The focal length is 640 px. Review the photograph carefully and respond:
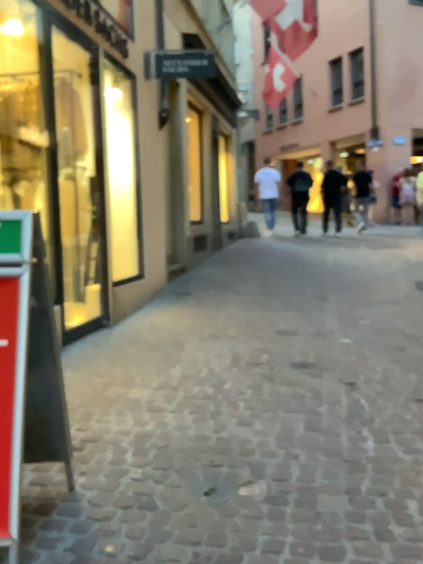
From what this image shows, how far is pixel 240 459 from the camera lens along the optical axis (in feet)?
9.63

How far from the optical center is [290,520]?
2.42 meters

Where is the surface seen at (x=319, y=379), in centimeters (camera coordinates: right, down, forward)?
(68, 61, 402)

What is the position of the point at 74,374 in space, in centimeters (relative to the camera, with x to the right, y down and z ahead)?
(-89, 60, 419)

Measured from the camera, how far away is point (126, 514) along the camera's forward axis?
247cm

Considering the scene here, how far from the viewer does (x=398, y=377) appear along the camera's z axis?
4.01 metres

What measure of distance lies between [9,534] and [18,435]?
35cm

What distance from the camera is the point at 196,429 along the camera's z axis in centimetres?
326

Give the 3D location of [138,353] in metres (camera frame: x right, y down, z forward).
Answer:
(-0.53, 0.52, 4.64)

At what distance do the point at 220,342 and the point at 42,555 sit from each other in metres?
2.86

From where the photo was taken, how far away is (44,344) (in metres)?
2.43

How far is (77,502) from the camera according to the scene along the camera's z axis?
8.39 ft

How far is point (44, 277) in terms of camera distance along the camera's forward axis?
238cm

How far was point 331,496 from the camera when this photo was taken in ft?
8.46

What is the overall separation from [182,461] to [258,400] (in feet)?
2.84

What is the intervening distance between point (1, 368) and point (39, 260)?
1.34 ft
